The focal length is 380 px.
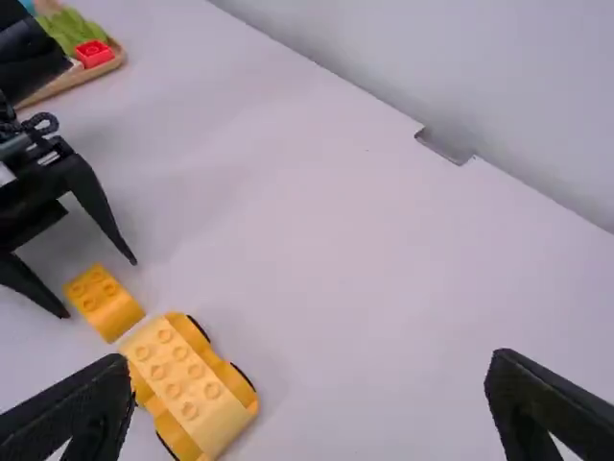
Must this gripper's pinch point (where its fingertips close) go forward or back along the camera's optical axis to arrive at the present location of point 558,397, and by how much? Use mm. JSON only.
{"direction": "back", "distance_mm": 27}

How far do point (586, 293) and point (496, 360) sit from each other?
0.995 ft

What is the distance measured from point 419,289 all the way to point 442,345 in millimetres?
48

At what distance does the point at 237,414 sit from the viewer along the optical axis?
22.2 centimetres

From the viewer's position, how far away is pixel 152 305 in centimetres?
29.0

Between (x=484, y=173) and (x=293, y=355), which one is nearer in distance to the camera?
(x=293, y=355)

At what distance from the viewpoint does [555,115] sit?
0.362 m

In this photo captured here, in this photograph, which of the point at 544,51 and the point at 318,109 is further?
the point at 318,109

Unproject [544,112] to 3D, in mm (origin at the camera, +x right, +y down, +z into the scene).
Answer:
(233, -121, 368)

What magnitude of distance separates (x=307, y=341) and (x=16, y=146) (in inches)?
8.73

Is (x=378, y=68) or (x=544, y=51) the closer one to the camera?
(x=544, y=51)

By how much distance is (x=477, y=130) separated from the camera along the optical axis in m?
0.426

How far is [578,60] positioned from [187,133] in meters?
0.380

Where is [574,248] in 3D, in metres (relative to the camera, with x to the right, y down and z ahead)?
(0.251, 0.013, 0.351)

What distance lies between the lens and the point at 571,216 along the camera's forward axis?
0.376 meters

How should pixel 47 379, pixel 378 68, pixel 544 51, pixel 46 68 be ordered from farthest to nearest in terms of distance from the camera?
pixel 378 68
pixel 544 51
pixel 46 68
pixel 47 379

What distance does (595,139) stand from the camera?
34.9 cm

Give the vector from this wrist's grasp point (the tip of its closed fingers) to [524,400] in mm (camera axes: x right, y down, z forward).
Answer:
(45, 0, -16)

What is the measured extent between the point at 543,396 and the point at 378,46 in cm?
46.7

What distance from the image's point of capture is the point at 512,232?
35.7 centimetres

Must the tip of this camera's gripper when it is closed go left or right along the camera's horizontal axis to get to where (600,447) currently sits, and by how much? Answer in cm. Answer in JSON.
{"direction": "right", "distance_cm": 4.6}

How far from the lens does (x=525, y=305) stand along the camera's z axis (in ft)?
1.020

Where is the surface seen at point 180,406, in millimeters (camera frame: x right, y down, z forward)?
(-73, 98, 213)

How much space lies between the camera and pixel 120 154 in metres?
0.385

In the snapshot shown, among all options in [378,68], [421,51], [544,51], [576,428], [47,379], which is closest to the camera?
[576,428]

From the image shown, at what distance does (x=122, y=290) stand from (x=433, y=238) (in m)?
0.264

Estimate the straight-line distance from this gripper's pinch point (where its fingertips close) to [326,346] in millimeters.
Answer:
192
